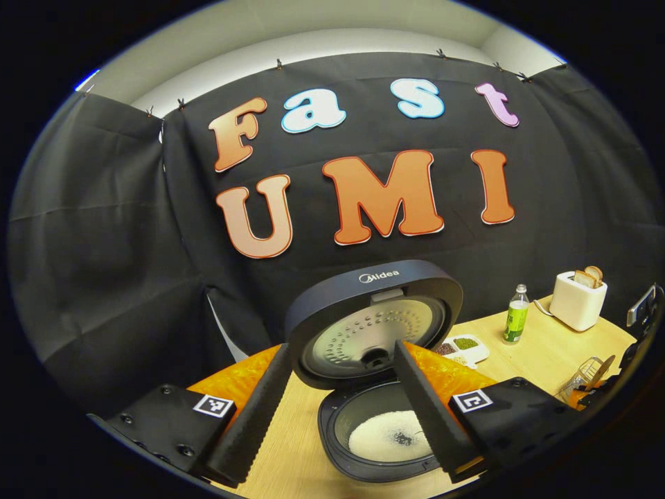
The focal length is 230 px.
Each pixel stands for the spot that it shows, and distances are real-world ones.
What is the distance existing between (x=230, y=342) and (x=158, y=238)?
0.669m

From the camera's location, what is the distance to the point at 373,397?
10.75 inches

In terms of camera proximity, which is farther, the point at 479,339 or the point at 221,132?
the point at 221,132

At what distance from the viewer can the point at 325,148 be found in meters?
0.700

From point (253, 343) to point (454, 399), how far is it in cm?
113.1

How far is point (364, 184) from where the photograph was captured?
68.7 cm

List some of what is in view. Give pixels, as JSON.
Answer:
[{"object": "rice cooker", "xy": [369, 423]}]

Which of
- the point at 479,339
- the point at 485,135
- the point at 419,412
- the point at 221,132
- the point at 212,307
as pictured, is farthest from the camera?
the point at 212,307

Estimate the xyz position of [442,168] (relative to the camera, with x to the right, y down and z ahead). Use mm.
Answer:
(374, -314, 642)

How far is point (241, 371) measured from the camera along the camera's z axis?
10.1 centimetres

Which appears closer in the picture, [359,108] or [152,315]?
[152,315]

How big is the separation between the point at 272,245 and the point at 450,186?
2.243 feet

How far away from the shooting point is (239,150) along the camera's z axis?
2.512 ft

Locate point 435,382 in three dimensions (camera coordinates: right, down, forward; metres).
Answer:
(0.053, 0.078, 0.085)

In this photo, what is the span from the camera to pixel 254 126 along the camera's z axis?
2.430 feet

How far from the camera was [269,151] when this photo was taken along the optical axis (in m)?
0.746

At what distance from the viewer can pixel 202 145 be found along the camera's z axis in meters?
0.780

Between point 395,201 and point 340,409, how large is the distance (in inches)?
25.68
